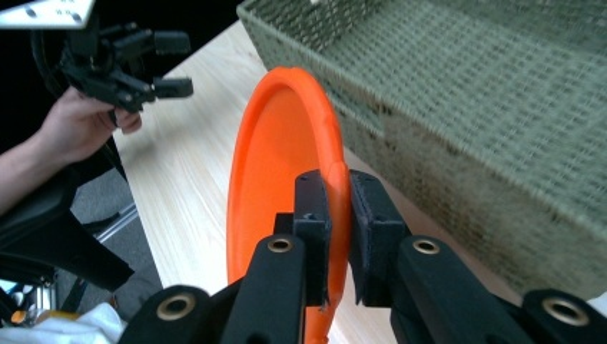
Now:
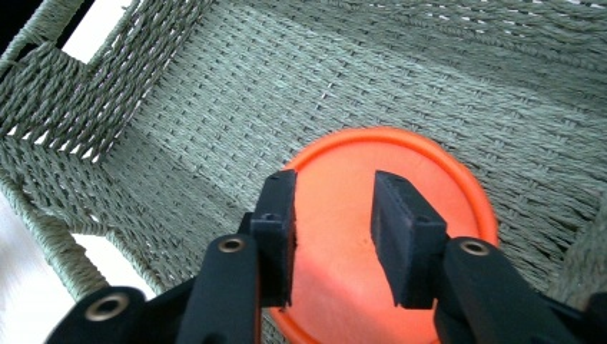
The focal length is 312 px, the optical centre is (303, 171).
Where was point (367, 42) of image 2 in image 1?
[528, 32]
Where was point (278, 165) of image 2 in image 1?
[438, 99]
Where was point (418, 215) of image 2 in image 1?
on the gripper
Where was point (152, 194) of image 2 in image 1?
hidden
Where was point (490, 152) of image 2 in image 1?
out of view
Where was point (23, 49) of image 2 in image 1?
out of view
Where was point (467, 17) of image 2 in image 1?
out of view
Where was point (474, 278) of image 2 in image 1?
on the gripper
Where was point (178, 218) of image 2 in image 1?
hidden
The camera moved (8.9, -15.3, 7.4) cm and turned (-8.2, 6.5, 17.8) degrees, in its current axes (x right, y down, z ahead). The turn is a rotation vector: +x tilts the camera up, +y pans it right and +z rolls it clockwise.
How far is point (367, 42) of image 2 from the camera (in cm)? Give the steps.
Match in image 1: (528, 32)
Lens distortion: small
With the camera's turn undone = (528, 32) rotated by (8.2, -6.5, -17.8) degrees = (436, -74)
Shift in y = -74 − 42 = -116 px
Pixels from centre = -74 − 171 = -245 px
Depth = (focal length × move down − pixels from centre × move ahead) ÷ shift = (312 × (-15.3) − (-245) × 7.4) ÷ (-116) = (-4773.6 − (-1813)) ÷ (-116) = -2960.6 ÷ (-116) = 25.5 cm
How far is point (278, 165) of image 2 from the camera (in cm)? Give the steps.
Match in image 1: (438, 99)
Lens distortion: small
With the camera's turn undone = (438, 99) rotated by (8.2, -6.5, -17.8) degrees = (369, 21)
Shift in y = 21 − 165 = -144 px
Pixels from centre = 21 − 171 = -150 px
Depth = (focal length × move down − pixels from centre × move ahead) ÷ shift = (312 × (-15.3) − (-150) × 7.4) ÷ (-144) = (-4773.6 − (-1110)) ÷ (-144) = -3663.6 ÷ (-144) = 25.4 cm
